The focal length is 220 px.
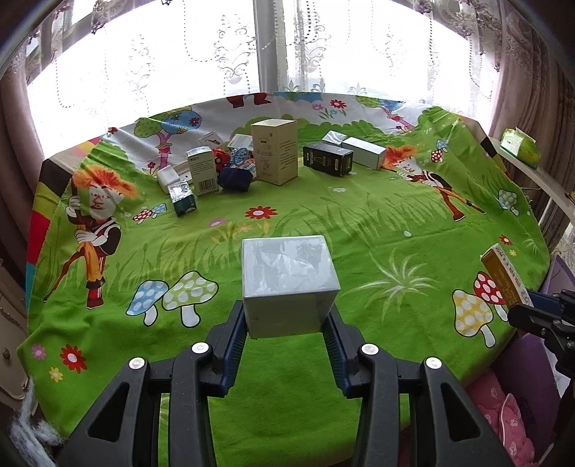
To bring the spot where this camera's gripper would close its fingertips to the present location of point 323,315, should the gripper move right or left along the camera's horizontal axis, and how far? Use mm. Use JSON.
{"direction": "right", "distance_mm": 19}

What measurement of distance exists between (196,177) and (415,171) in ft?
1.37

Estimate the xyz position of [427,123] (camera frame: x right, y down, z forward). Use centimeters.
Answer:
(34.7, -30.1, 39.0)

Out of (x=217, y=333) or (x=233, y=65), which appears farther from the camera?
(x=233, y=65)

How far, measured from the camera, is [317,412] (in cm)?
12.0

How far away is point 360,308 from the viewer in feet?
0.59

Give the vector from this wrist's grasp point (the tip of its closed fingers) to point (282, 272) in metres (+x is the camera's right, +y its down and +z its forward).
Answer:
(0.000, -0.025, -0.039)

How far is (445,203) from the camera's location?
0.977 feet

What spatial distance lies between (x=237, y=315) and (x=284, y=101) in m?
0.54

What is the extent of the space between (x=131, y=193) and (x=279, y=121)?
27.8 centimetres

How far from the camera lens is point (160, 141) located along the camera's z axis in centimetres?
40.4

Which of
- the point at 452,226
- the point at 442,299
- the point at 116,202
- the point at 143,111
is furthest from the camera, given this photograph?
the point at 143,111

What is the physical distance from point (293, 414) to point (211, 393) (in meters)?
0.09

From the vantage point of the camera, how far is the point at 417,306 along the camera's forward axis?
174 millimetres

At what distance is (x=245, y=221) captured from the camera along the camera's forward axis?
10.72 inches

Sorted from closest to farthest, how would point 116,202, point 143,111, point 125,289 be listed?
point 125,289 → point 116,202 → point 143,111

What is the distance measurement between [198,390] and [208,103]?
22.24 inches

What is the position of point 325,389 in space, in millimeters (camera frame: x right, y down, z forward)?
(29, 101, 133)

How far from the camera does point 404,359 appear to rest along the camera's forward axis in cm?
14.1

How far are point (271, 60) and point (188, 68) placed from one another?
215mm

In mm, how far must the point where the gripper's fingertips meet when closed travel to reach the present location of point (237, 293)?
76

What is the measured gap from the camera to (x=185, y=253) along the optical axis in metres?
0.24

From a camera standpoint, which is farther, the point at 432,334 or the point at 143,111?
the point at 143,111

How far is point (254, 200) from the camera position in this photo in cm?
30.9

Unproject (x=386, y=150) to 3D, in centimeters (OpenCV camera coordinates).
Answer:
(20.2, -19.2, 37.4)

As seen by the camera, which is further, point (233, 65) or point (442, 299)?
point (233, 65)

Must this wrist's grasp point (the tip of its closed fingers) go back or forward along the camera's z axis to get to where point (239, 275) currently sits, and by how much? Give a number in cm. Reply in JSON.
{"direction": "forward", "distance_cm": 7.9}
